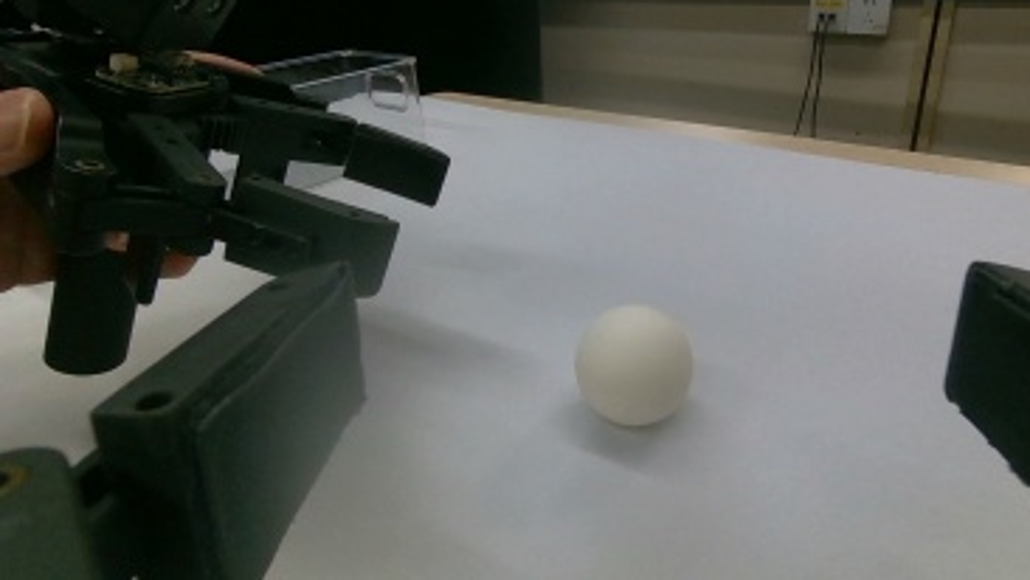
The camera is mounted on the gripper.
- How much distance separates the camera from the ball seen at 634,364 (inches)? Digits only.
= 8
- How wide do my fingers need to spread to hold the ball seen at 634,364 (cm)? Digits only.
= 4
